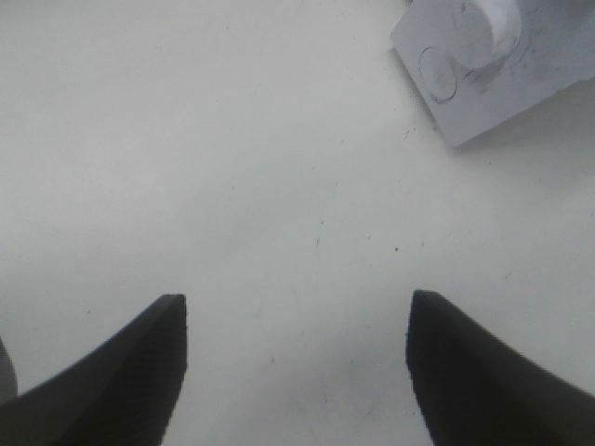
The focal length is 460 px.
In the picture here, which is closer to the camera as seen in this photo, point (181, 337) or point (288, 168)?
point (181, 337)

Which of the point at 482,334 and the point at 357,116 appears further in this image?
the point at 357,116

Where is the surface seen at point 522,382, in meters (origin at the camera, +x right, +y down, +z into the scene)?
(0.037, 0.029, 0.077)

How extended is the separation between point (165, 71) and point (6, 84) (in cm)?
10.0

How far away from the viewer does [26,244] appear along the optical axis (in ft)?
0.956

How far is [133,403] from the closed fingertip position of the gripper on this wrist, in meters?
0.047

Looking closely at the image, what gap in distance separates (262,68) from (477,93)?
5.71 inches

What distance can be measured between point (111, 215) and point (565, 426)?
11.26 inches

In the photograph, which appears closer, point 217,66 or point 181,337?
point 181,337

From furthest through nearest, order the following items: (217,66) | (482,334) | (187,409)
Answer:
(217,66), (187,409), (482,334)

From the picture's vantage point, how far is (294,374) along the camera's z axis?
0.308 metres

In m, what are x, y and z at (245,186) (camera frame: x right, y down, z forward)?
(-0.035, -0.013, 0.318)

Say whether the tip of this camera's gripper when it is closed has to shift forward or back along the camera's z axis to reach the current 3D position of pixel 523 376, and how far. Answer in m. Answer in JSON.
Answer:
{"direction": "back", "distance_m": 0.042}

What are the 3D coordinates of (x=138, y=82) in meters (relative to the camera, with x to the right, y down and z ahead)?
(-0.107, -0.083, 0.315)

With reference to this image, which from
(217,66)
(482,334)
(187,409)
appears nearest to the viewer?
(482,334)

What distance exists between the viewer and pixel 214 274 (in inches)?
12.11

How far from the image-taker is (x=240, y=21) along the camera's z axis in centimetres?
33.1

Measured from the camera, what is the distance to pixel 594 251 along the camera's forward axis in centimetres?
35.6

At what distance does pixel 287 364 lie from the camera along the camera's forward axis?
309 millimetres

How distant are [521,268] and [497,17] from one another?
0.197 meters

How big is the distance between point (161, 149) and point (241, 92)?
0.222 feet

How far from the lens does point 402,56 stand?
0.324 m

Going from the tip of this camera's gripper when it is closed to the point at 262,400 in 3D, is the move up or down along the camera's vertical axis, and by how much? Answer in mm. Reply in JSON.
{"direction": "down", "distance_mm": 95}

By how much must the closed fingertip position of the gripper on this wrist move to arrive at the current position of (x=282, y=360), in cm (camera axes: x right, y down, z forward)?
(-1.0, 7.1, 18.8)

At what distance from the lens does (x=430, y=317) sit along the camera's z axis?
4.09 inches

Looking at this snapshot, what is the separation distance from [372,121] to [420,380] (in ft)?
0.819

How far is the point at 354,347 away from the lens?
0.317 meters
